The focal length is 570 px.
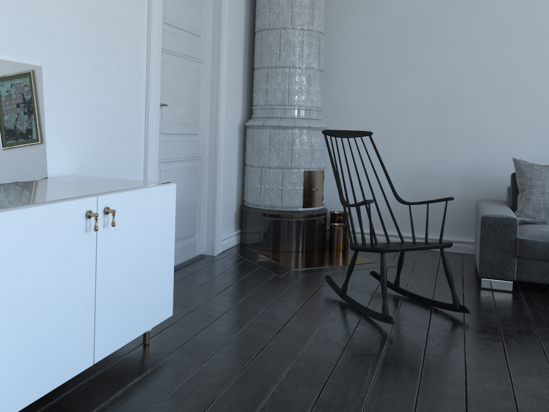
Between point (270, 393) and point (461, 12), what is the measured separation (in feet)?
12.3

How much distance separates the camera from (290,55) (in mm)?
4543

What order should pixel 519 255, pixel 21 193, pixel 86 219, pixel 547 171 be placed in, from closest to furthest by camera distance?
pixel 86 219
pixel 519 255
pixel 547 171
pixel 21 193

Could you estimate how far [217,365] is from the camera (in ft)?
7.98

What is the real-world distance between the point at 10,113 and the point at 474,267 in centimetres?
345

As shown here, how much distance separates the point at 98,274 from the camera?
2078 millimetres

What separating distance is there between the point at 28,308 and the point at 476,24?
166 inches

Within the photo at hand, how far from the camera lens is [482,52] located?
15.3 ft

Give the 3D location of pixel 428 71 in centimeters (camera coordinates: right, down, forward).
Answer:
(132, -115, 482)

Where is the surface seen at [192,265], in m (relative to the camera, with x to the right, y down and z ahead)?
(-0.59, 0.42, 4.10)

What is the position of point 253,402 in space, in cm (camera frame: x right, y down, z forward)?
(-8, 71, 214)

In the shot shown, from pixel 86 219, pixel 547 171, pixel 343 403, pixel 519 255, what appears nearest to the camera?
pixel 86 219

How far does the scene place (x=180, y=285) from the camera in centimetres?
359

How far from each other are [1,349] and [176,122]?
2.38 metres

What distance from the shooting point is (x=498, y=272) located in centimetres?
375

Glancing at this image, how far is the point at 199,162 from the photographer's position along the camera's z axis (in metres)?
4.24

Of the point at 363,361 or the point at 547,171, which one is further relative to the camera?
the point at 547,171

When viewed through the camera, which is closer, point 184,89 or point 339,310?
point 339,310

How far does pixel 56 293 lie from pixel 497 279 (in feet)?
9.45

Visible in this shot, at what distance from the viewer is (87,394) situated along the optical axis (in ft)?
7.02

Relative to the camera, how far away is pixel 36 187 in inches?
246

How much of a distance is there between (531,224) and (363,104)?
1.73m

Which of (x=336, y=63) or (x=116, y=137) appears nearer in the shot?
(x=116, y=137)
